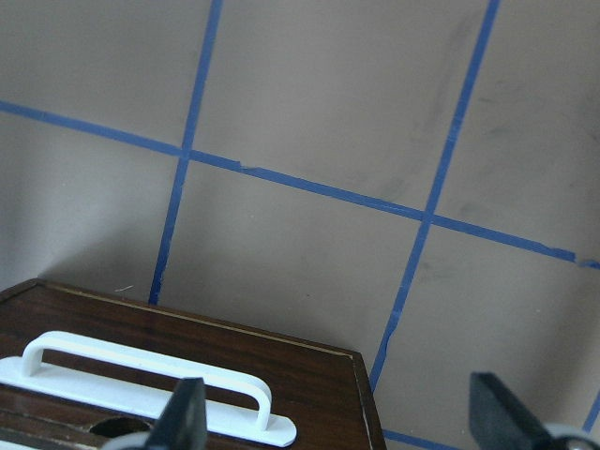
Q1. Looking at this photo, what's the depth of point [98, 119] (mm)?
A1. It's 418 millimetres away.

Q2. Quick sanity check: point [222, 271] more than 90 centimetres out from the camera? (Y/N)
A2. N.

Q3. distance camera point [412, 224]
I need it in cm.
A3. Roughly 43.1 centimetres.

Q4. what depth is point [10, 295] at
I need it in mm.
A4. 396 millimetres from the camera.

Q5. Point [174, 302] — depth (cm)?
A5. Somewhere near 45.0 centimetres.

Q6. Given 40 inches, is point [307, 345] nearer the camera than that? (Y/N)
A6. Y.

